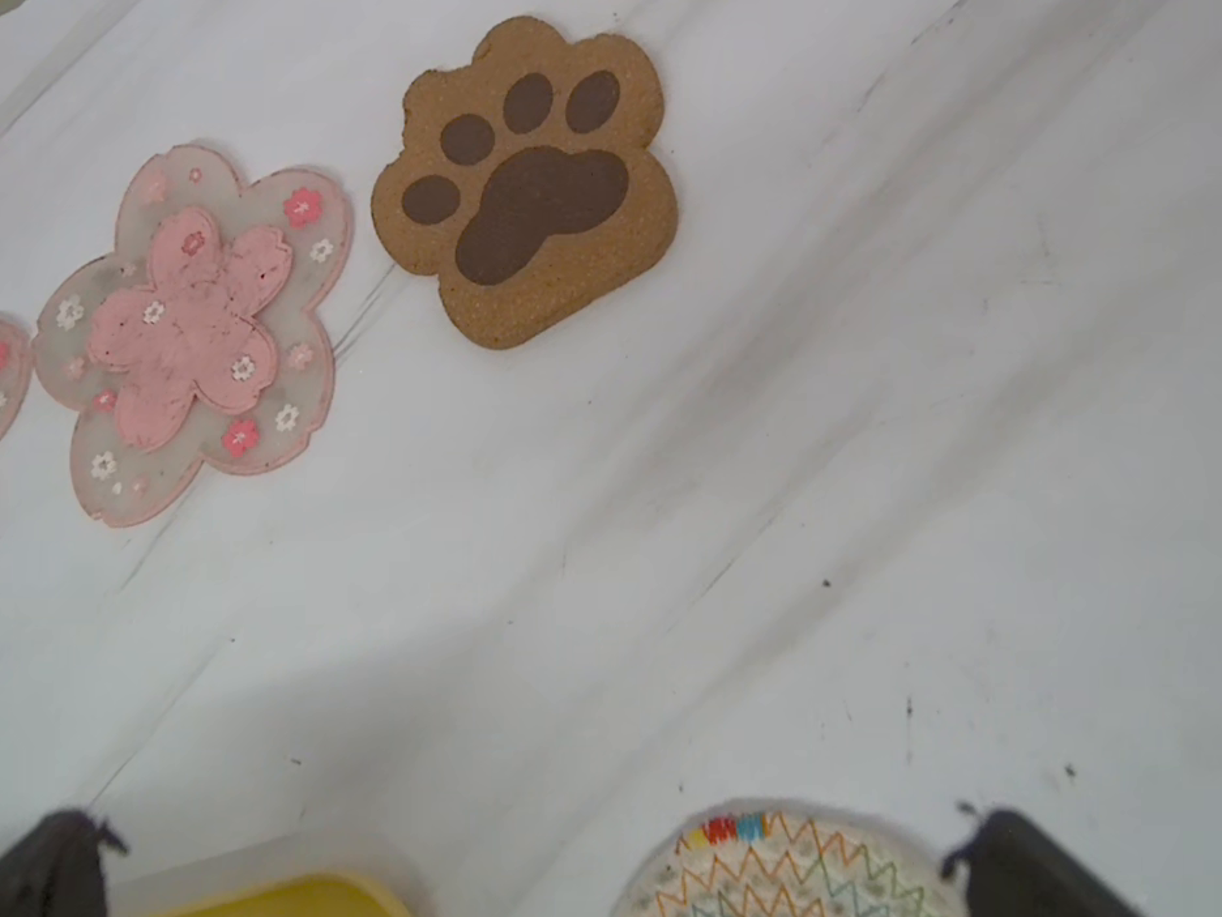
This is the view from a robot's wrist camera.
(1) For a two-finger grasp, how wide is the brown paw coaster at (525, 200) (centimetres)?
Solution: Around 11.4 cm.
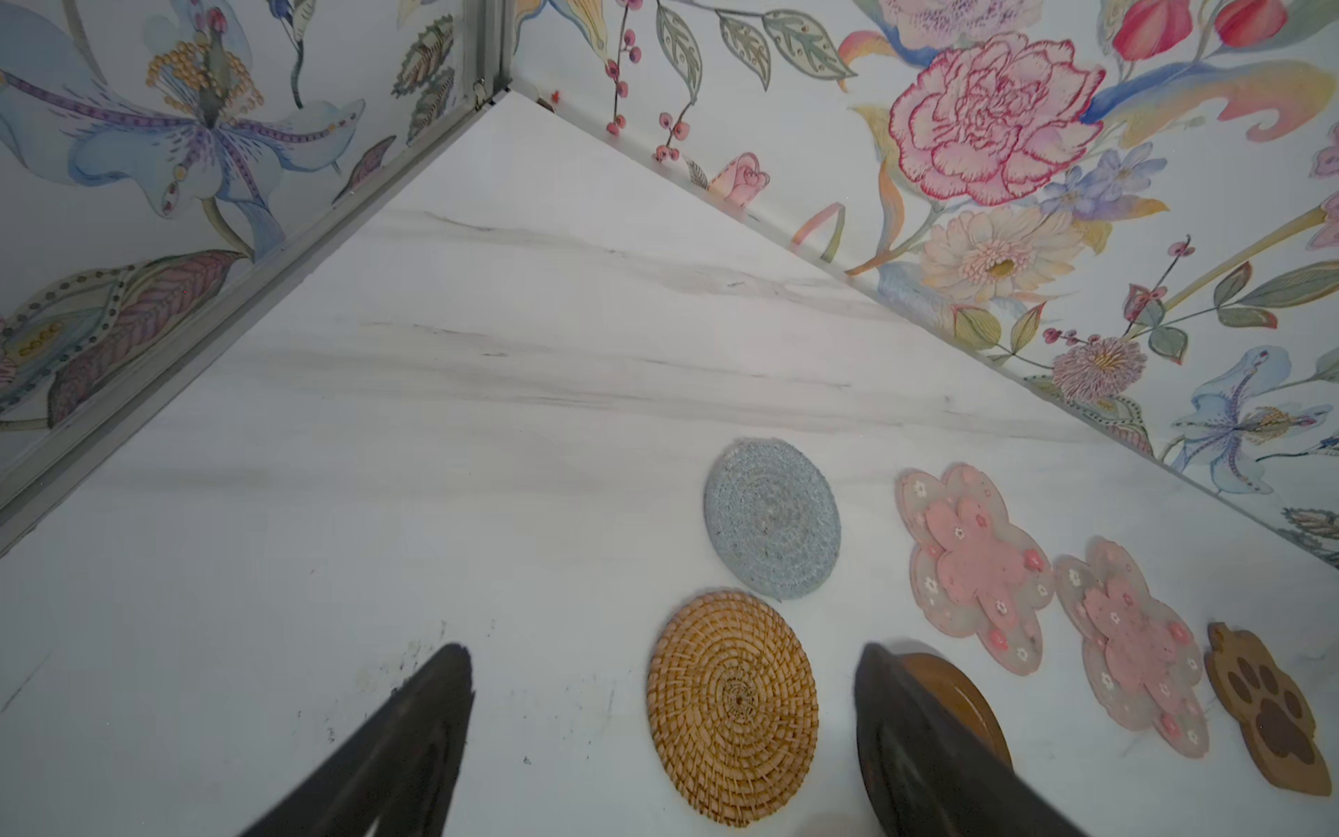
(2) For a two-finger grasp, how wide is the grey-blue round knit coaster at (774, 527) (centimetres)?
Solution: Around 10.5 cm.
